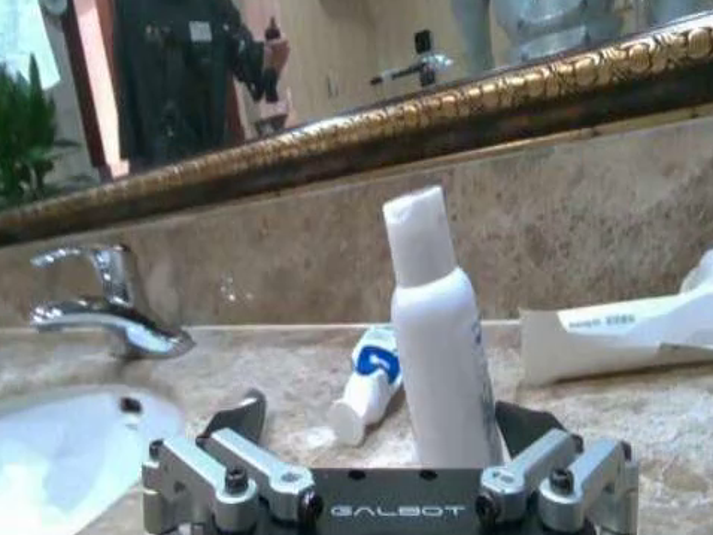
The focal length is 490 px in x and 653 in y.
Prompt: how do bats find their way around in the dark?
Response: most bats use echolocation, making sounds and listening for the echoes.

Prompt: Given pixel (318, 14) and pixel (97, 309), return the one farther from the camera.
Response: Pixel (318, 14) is further.

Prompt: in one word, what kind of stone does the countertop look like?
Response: marble

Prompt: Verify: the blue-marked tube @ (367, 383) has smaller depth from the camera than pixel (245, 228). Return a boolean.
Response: True

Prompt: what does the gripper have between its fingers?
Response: a white bottle with a white cap is standing between its fingers.

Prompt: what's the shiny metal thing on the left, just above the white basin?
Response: it's a chrome faucet.

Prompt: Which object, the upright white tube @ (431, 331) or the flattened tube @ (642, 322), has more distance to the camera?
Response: It's the flattened tube.

